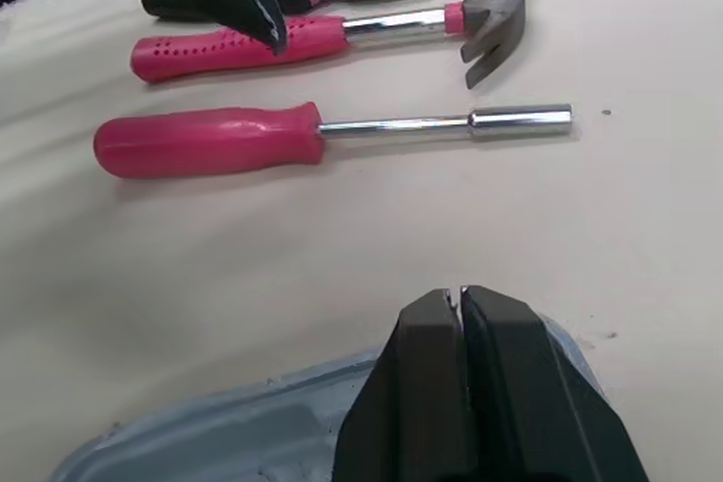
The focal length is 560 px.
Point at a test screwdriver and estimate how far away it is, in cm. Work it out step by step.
Location: (221, 139)
Endpoints: (95, 152), (570, 109)
Apparent span = sqrt((570 - 95)^2 + (152 - 109)^2) = 477 px
Physical span: about 18.5 cm
Distance from the camera = focal length * physical span / apparent span = 560 * 18.5 / 477 = 21.7 cm
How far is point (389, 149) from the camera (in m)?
0.217
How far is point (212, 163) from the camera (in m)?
0.217
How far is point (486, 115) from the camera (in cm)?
20.6
